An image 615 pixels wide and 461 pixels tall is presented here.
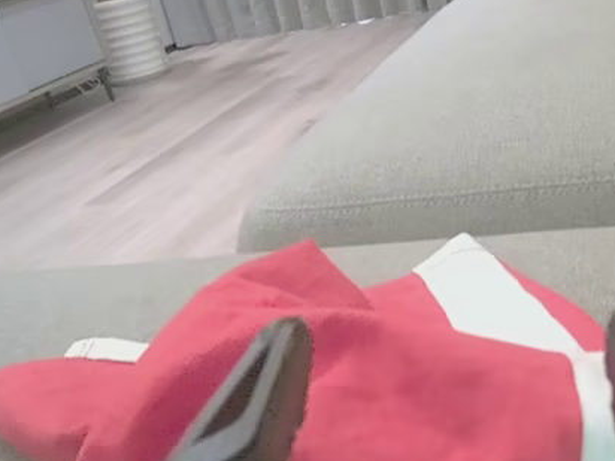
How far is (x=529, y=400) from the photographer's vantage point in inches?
6.38

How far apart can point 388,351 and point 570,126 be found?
1.563 ft

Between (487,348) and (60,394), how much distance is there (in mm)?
178

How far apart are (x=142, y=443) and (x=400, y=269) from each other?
228 millimetres

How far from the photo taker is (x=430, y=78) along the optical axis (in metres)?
0.828

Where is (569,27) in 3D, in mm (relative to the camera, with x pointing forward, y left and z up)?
(882, -321, 252)

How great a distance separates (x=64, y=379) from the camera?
301 mm

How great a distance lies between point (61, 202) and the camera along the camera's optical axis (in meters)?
2.084

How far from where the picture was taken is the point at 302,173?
68.9 cm

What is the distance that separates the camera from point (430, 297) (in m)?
0.329

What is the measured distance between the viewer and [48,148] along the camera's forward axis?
277.7 centimetres

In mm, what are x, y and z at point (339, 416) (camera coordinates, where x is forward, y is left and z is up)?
(175, -8, -45)

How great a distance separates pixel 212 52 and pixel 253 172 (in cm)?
218.8

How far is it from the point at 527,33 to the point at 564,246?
0.601m

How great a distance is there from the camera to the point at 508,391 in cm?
16.5

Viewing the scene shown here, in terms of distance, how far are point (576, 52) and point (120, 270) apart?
0.518 metres

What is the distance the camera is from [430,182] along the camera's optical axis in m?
0.610

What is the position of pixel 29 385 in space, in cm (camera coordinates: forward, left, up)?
(30.8, 10.7, -6.1)
